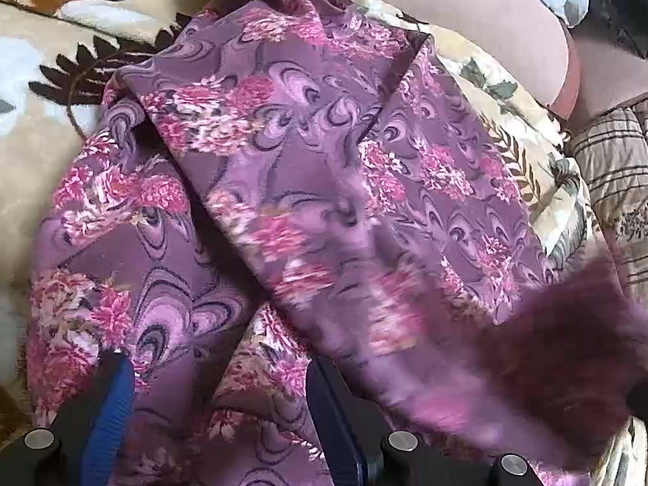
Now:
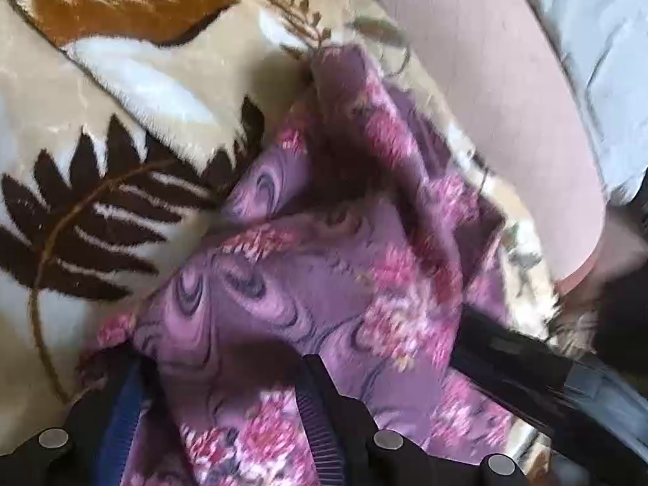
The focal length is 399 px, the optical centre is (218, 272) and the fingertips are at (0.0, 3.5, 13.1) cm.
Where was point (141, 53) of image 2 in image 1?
[99, 3]
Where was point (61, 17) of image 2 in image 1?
[48, 1]
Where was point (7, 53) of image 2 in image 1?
[24, 25]
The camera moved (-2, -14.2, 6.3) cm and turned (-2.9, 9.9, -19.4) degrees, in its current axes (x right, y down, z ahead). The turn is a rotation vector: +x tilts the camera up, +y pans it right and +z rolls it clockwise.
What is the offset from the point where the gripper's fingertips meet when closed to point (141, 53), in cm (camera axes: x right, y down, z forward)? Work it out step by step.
Same point in image 1: (99, 3)
Lens distortion: too large to triangulate
Depth by eye ≈ 15.4 cm
Right of the camera ≈ -3.4 cm
Down from the camera ≈ -9.6 cm
Offset = (right, down, depth) - fingertips = (-3.4, -9.6, 15.4) - (0.0, 3.5, 13.1) = (-3.4, -13.1, 2.3) cm
Is that point where the fingertips would close? no
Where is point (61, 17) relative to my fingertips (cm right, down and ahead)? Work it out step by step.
Same point in image 1: (48, 1)
Lens distortion: too large to triangulate
Depth by eye ≈ 13.5 cm
Right of the camera ≈ -6.7 cm
Down from the camera ≈ -10.8 cm
Offset = (right, down, depth) - fingertips = (-6.7, -10.8, 13.5) - (0.0, 3.5, 13.1) = (-6.7, -14.3, 0.4) cm
Is that point where the fingertips would close? no
